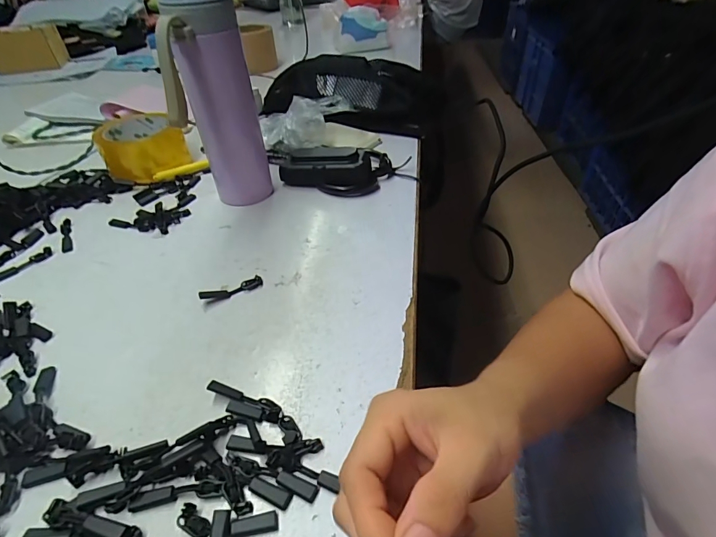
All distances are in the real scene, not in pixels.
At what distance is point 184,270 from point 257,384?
0.153 m

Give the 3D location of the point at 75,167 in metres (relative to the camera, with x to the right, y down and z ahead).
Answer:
(-0.385, -0.137, 0.532)

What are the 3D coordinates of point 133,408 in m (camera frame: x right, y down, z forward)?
(-0.153, 0.095, 0.266)

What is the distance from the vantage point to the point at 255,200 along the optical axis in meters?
0.467

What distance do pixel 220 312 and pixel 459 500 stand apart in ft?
0.797

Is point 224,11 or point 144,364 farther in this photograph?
point 224,11

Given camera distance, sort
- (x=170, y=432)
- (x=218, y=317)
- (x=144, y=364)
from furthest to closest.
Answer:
(x=218, y=317)
(x=144, y=364)
(x=170, y=432)

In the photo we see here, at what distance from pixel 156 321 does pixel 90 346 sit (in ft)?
0.162

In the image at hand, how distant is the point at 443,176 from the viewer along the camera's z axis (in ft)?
2.189

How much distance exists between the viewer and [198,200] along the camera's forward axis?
1.512ft

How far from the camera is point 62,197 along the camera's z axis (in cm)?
45.8

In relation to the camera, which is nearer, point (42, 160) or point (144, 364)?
point (144, 364)

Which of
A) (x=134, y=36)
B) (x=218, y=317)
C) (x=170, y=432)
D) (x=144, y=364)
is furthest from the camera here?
(x=134, y=36)

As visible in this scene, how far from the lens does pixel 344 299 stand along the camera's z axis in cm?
33.5

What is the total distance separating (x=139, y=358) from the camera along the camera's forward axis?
0.299m

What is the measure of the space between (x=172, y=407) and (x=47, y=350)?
0.126m

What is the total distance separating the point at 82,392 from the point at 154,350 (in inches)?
2.04

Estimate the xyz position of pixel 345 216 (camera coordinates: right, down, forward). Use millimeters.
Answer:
(-13, -57, 427)

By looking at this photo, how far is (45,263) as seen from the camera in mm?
385

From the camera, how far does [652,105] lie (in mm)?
1137

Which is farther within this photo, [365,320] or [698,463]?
[365,320]

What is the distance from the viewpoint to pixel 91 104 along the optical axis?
0.705 metres

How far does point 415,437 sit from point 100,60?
3.879ft
